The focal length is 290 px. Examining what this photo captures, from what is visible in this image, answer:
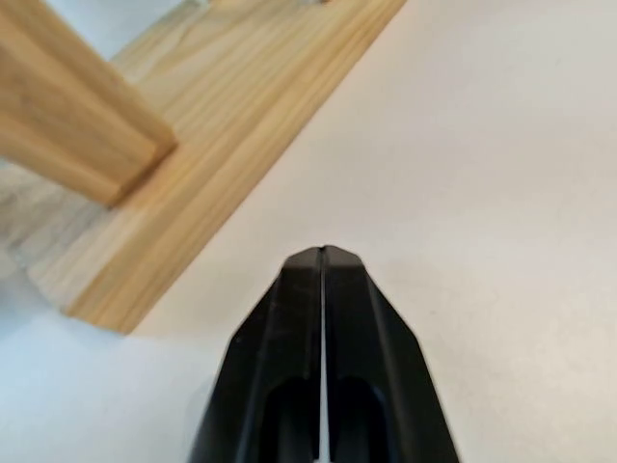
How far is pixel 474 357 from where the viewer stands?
0.091 m

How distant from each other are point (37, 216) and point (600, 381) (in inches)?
9.77

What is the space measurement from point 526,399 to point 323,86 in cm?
17.7

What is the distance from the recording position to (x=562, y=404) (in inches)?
3.16

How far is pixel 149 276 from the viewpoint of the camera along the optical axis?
13.2 centimetres

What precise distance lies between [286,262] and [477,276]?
68 millimetres

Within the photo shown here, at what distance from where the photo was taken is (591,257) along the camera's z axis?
0.097 m

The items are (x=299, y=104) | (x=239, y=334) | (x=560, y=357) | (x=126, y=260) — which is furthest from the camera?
(x=299, y=104)

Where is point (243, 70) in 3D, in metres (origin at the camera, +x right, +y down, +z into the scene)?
(-0.043, -0.109, 0.182)

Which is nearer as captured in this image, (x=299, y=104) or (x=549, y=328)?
(x=549, y=328)

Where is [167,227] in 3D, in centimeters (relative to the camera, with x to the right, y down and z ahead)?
(-6.6, -0.9, 13.4)

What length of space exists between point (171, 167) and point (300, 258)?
0.100m

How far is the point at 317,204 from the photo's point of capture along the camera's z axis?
138 mm

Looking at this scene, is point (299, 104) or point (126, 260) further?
point (299, 104)

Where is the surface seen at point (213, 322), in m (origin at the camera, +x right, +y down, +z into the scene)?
(-0.041, 0.032, 0.122)

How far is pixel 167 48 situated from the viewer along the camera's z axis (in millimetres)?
240

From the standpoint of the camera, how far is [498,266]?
103mm

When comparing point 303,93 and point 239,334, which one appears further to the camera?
point 303,93

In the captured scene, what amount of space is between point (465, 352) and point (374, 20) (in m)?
0.211

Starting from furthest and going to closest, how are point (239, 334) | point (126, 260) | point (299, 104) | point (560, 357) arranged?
point (299, 104) > point (126, 260) > point (560, 357) > point (239, 334)

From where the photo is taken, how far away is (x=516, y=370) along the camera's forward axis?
87mm

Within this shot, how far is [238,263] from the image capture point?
133mm

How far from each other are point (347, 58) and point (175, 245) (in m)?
0.154
